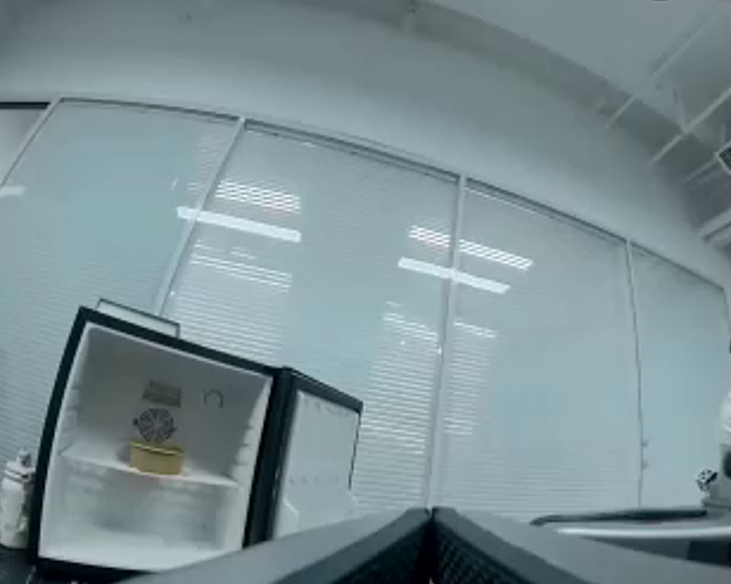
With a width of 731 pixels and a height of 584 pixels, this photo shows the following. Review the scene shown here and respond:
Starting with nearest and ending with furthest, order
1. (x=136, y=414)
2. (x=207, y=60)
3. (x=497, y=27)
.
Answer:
1. (x=136, y=414)
2. (x=207, y=60)
3. (x=497, y=27)

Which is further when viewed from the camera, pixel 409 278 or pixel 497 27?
pixel 497 27

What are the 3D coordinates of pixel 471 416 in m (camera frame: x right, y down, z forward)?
(0.405, 0.483, 1.288)

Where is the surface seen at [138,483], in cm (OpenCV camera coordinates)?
(-54.2, 42.2, 70.8)

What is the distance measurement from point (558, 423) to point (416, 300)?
826mm

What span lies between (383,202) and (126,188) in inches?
44.44

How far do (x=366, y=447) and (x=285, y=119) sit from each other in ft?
4.985

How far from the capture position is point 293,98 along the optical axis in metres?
1.772

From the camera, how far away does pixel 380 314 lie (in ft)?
4.602

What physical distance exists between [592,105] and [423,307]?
2147 millimetres

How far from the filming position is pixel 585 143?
2.086 meters

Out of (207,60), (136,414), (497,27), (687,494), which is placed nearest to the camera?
(136,414)

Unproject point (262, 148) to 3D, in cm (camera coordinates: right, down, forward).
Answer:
(-48.5, -67.0, 164.1)

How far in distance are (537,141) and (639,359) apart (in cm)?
141.8

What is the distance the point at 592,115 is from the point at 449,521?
305.6 centimetres

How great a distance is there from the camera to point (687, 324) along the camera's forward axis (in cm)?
169.5

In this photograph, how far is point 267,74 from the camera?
71.45 inches

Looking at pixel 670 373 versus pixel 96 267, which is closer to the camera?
pixel 96 267

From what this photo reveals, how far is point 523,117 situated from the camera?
204.4 centimetres

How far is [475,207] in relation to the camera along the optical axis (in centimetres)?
170.1

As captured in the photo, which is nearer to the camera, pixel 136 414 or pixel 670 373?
pixel 136 414

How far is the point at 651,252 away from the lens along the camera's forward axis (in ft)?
6.047

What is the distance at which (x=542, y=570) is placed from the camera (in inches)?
2.31
